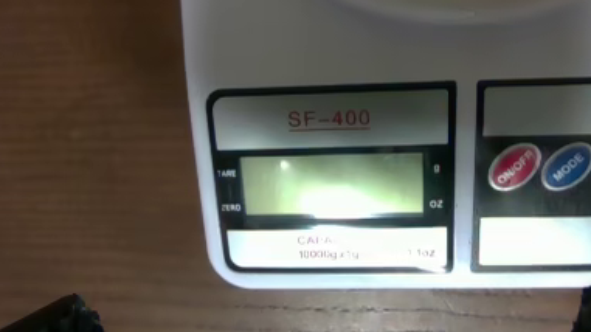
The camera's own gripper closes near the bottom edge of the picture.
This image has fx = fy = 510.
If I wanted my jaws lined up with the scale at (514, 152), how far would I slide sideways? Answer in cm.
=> right: 4.9
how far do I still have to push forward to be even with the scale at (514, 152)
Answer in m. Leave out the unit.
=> 0.053
